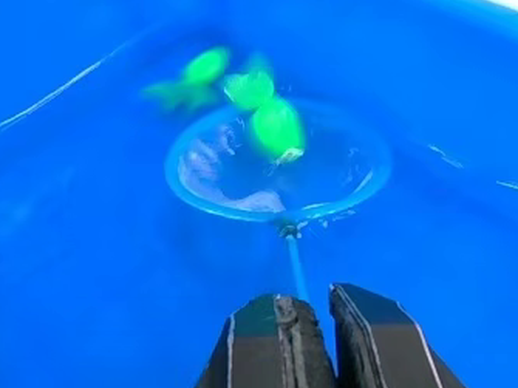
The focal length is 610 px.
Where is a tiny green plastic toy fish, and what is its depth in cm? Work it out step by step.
Pixel: (192, 91)
Edge pixels: (163, 106), (226, 67)
Size in the image = √((226 − 163)² + (106 − 67)²) = 74 px
Physical size ≈ 3.4 cm
Depth = focal length × physical size / size in the image = 610 × 3.4 / 74 = 28.0 cm
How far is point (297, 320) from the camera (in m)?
0.080
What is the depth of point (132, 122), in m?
0.273
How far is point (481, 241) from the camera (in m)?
0.191
